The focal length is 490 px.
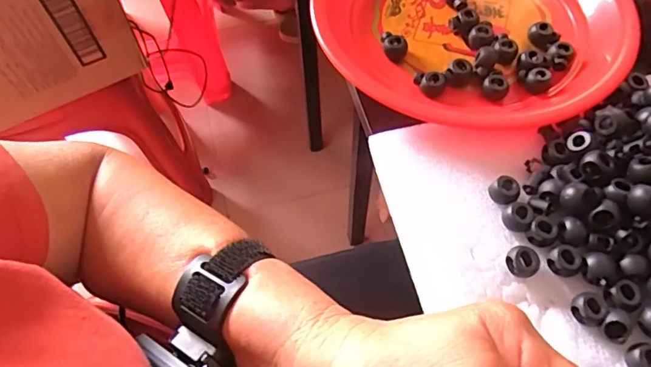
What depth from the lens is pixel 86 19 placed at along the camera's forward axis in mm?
645

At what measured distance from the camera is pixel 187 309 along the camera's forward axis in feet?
0.826

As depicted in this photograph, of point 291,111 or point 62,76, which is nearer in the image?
point 62,76

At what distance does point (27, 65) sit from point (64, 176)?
0.458 metres

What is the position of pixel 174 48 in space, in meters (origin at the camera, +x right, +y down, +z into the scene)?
(-0.341, -0.305, 1.099)

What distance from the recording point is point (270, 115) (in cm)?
128.8

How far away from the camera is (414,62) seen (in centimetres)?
36.4

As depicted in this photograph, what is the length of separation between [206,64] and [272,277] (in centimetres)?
102.2

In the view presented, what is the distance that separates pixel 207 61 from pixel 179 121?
0.161 metres

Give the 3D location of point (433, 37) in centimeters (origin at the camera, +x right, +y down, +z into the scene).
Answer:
(8.2, -11.2, 37.2)

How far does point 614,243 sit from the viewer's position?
26.7 cm

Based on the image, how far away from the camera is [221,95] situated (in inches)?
49.17

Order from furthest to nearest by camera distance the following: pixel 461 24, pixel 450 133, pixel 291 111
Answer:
pixel 291 111 → pixel 461 24 → pixel 450 133

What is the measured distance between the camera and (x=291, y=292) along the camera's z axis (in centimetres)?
24.0

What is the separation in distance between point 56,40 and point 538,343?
682 millimetres

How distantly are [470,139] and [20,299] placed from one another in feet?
0.887

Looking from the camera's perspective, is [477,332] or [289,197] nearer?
[477,332]

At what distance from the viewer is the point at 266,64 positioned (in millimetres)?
1415

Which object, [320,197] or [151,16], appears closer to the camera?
[320,197]

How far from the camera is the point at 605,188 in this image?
0.920ft

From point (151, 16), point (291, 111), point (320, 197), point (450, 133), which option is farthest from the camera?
point (151, 16)

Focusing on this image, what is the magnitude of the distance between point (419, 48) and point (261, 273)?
0.214 m

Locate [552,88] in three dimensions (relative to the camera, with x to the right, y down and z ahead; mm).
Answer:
(159, -67, 341)
